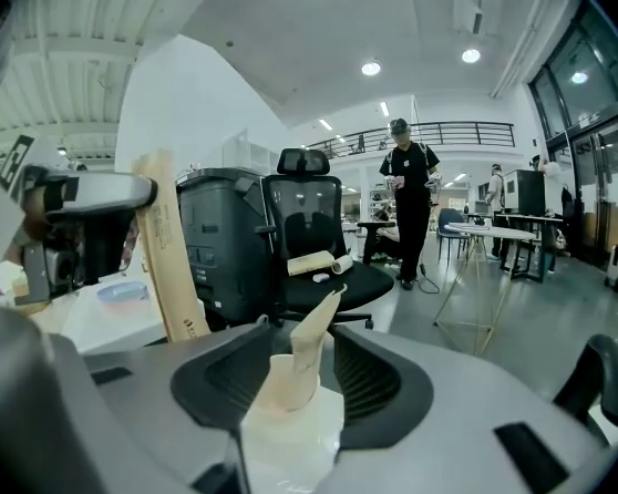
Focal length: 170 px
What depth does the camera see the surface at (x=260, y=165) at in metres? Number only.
2.30
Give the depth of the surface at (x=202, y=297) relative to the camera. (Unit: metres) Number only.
0.95
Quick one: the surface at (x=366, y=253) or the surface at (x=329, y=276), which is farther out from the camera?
surface at (x=366, y=253)
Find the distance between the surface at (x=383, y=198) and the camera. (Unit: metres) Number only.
5.19
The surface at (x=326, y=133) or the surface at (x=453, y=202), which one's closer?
surface at (x=453, y=202)
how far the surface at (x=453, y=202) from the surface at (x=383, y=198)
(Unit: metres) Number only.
2.37
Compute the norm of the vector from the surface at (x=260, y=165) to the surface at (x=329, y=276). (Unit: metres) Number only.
2.20
